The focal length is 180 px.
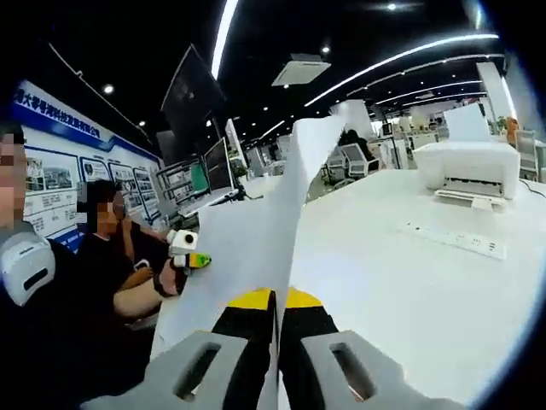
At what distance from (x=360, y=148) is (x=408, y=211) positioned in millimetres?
2463

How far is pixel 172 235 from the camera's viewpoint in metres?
0.366

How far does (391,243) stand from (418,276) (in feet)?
0.393

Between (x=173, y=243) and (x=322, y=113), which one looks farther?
(x=322, y=113)

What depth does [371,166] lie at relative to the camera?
245.9 centimetres

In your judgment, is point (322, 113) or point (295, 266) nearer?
point (295, 266)

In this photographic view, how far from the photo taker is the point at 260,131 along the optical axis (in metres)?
4.949

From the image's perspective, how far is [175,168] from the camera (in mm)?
4760

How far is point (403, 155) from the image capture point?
3.162m

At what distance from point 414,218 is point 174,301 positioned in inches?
24.54

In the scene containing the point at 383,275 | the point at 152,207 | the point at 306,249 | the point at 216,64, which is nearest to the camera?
the point at 383,275

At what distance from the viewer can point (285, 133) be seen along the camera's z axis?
500.6 centimetres

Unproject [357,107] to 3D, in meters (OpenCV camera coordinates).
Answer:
(2.735, -3.293, 4.792)

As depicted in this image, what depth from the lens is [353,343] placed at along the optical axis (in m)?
0.049

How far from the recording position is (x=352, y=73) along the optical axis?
3103mm

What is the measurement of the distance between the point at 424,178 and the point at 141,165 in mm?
4596

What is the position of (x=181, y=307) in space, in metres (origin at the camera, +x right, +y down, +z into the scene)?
(-0.198, 0.215, 0.304)
